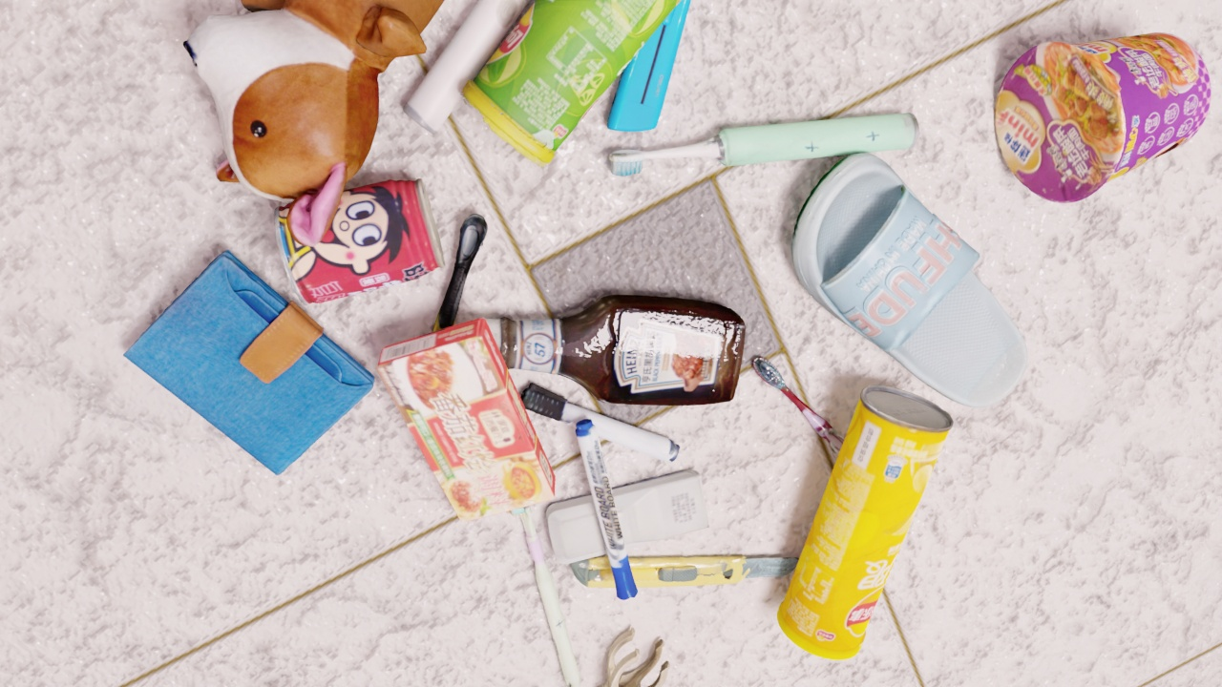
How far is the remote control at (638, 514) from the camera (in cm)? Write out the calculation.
Edge pixels: (547, 536), (704, 497)
Actual size across the view ≈ 12.6 cm
Size in pixels = √((704 − 547)² + (536 − 497)²) = 162 px
Focal length ≈ 880 px
Depth = focal length × actual size ÷ size in pixels = 880 × 12.6 ÷ 162 = 68.4 cm
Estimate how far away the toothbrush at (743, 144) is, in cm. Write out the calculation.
Edge pixels: (608, 157), (917, 130)
Actual size across the view ≈ 21.7 cm
Size in pixels = √((917 − 608)² + (157 − 130)²) = 310 px
Depth = focal length × actual size ÷ size in pixels = 880 × 21.7 ÷ 310 = 61.6 cm
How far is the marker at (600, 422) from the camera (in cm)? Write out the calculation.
Edge pixels: (521, 392), (677, 455)
Actual size across the view ≈ 12.7 cm
Size in pixels = √((677 − 521)² + (455 − 392)²) = 168 px
Depth = focal length × actual size ÷ size in pixels = 880 × 12.7 ÷ 168 = 66.5 cm
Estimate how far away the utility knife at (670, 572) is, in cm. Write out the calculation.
Edge pixels: (573, 572), (794, 569)
Actual size across the view ≈ 18.1 cm
Size in pixels = √((794 − 573)² + (572 − 569)²) = 221 px
Depth = focal length × actual size ÷ size in pixels = 880 × 18.1 ÷ 221 = 72.1 cm
